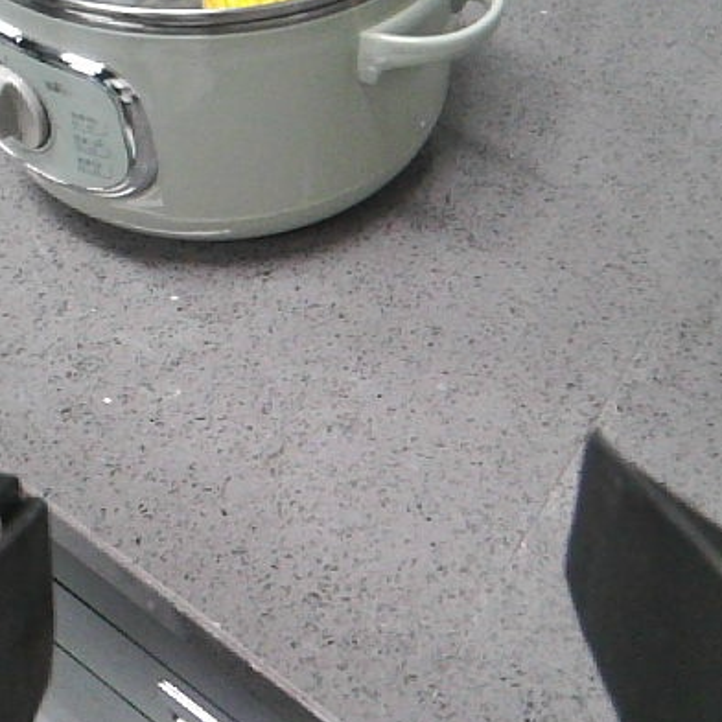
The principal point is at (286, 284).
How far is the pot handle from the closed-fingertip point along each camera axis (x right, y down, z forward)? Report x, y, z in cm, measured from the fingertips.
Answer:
(3.7, -12.7, 24.9)
